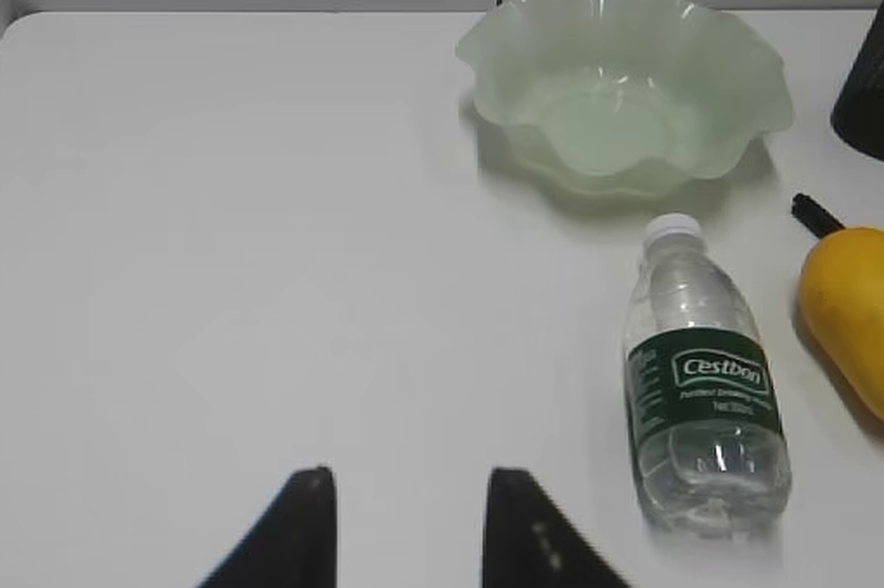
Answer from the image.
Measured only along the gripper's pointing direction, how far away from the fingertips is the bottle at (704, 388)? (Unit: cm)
23.6 centimetres
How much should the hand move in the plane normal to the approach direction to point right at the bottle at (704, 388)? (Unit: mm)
Right 134 millimetres; down 92 millimetres
